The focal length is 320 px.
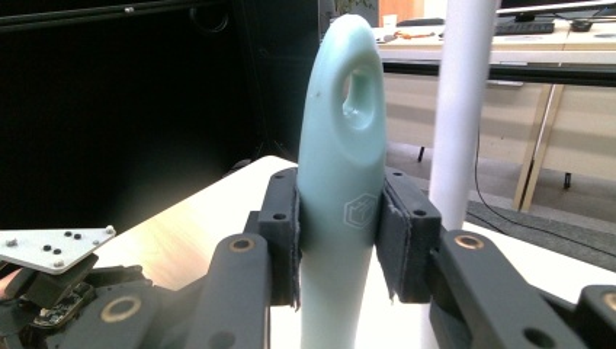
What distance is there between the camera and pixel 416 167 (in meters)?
1.851

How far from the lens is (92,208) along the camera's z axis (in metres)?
1.327

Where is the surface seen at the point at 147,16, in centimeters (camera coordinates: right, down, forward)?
(-65.1, -64.0, 127.5)

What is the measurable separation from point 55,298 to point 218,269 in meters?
0.260

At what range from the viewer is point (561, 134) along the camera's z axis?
1.186 metres

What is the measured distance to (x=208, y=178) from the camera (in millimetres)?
1743

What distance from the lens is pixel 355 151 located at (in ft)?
0.270

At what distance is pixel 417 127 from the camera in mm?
1530

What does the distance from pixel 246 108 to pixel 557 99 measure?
4.650 feet

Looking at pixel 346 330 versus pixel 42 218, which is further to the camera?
pixel 42 218

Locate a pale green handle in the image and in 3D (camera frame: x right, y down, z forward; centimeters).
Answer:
[342, 181], at (0.9, 0.2, 8.4)

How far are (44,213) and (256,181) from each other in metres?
1.035

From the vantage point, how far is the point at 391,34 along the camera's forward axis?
5.350 ft

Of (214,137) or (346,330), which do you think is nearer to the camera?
(346,330)

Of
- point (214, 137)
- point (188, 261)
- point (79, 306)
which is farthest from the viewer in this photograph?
point (214, 137)

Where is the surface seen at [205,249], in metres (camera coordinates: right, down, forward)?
(-0.170, 0.126, 0.527)

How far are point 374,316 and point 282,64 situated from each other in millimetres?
1375

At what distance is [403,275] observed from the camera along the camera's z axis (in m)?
0.079
